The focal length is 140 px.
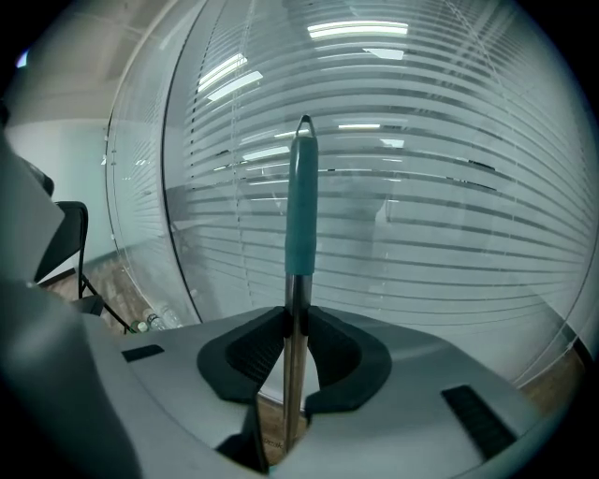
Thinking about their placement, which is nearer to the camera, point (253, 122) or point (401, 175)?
point (401, 175)

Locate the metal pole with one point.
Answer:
(292, 393)

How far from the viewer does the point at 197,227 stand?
24.8cm

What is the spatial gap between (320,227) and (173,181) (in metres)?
0.319

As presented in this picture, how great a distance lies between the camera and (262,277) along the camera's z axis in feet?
0.712

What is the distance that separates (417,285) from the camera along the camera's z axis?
0.442ft

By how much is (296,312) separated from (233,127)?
241 millimetres

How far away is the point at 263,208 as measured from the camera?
181 mm

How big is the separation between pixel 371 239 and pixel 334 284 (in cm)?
7.4

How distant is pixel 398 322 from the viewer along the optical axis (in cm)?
15.5

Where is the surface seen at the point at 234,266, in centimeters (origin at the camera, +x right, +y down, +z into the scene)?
(-11.4, 5.2, 23.6)

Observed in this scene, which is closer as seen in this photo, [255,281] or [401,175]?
[401,175]

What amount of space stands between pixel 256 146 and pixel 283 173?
5.4 centimetres

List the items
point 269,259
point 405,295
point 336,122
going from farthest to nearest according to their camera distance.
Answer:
point 269,259 > point 405,295 > point 336,122

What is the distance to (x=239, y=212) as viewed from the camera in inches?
7.81

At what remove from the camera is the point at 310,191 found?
10.0 centimetres

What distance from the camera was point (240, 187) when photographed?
0.186m

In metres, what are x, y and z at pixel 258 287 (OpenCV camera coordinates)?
(-0.068, 0.086, 0.228)
